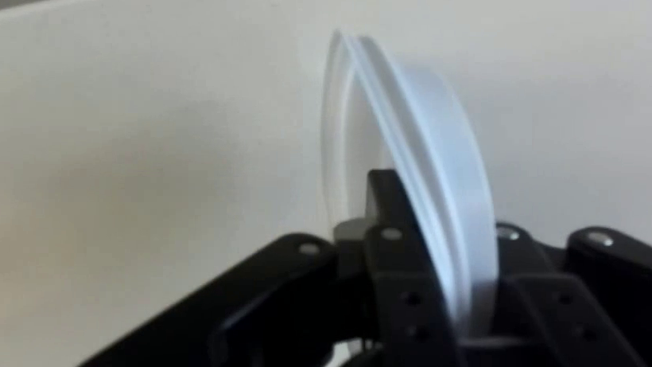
I want to know how far the spot at pixel (206, 143) is from the camera. A rough figure will do. Reply in plain English. Answer: The depth is 19cm.
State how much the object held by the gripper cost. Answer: Can't tell from the photo.
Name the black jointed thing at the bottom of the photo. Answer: A robotic gripper.
How big is the depth gap between the spot at pixel (6, 204) and the lid located at (453, 154)? A rough figure will do. Reply in plain English. Answer: 5cm farther.
What's the range from the camera to the spot at pixel (590, 187)? A rough figure will do. Reply in plain English. Answer: 24cm.
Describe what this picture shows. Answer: A black robotic gripper holds a round, whitish translucent plastic lid-like object in front of a plain, pale surface.
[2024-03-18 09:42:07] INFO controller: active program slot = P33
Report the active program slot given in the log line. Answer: The active program slot is P33.
Depth reading at the spot at pixel (72, 204)? A rough figure will do. Reply in plain English. Answer: The camera is 18cm from the spot at pixel (72, 204).
